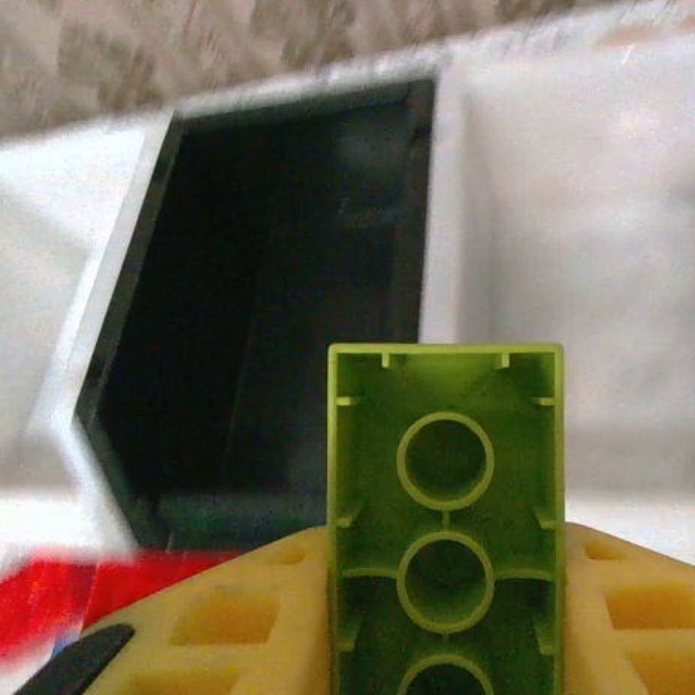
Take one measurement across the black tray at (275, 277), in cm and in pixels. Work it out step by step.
Actual size ≈ 18.9 cm
Edge pixels: (187, 549), (339, 89)
Size in pixels = √((339 - 187)² + (549 - 89)²) = 484 px
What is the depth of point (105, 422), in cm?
19.8
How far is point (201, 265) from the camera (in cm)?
25.3
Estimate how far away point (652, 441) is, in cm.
22.4
